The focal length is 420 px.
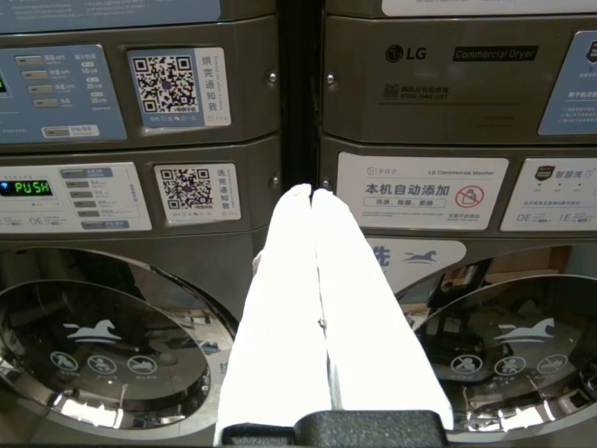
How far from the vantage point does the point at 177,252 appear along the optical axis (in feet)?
1.99

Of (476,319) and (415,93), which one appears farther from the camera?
(476,319)

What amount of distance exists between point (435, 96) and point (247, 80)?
20.3cm

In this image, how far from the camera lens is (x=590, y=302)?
69.5 cm

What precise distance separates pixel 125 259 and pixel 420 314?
469mm

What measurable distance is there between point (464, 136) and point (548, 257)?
0.25 m

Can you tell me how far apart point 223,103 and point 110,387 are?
67.1 centimetres

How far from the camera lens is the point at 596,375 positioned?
81.9 centimetres

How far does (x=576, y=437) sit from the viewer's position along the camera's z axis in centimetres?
95.1

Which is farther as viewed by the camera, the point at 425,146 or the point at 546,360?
the point at 546,360

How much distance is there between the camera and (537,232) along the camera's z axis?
1.895 ft

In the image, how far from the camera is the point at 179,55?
1.430 feet

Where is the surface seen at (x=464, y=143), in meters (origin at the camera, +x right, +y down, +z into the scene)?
(0.188, -0.092, 0.501)

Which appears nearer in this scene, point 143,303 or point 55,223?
point 55,223

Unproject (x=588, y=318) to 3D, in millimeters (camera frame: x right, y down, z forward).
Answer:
(470, 154, 719)

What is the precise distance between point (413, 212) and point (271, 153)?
0.653ft

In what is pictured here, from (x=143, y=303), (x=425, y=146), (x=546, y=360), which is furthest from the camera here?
(x=546, y=360)

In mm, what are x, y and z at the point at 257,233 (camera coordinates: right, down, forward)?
(-61, 14, 602)

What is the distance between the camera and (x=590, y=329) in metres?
0.74

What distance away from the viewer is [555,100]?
46.2 cm

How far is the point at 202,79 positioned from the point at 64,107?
0.16 meters

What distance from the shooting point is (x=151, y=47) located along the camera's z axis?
0.43 meters

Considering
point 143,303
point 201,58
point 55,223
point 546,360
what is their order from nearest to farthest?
1. point 201,58
2. point 55,223
3. point 143,303
4. point 546,360
